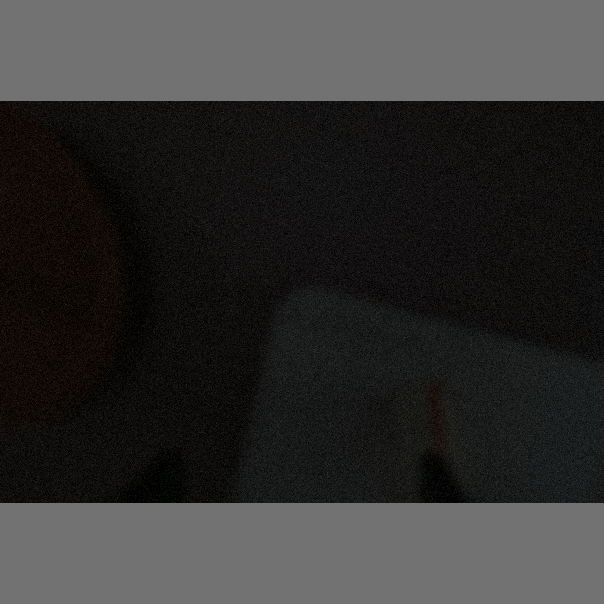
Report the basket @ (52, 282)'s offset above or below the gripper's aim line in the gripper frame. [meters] 0.06 m up
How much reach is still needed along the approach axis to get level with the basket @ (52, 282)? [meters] Approximately 0.22 m
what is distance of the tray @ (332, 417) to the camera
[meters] Approximately 0.41 m
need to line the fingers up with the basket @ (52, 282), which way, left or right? Left
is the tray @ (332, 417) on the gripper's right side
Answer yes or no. Yes
